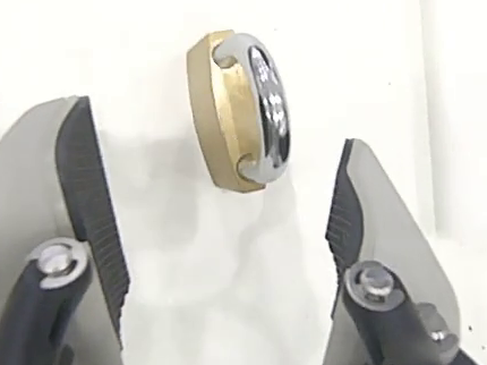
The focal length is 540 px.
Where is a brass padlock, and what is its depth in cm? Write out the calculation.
Pixel: (239, 110)
Opposite edges: (226, 30), (254, 190)
Apparent span = sqrt((254 - 226)^2 + (190 - 30)^2) = 162 px
Physical span: about 4.3 cm
Distance from the camera = focal length * physical span / apparent span = 540 * 4.3 / 162 = 14.3 cm
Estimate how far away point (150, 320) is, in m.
0.173
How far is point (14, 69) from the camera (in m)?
0.160
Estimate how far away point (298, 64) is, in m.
0.182
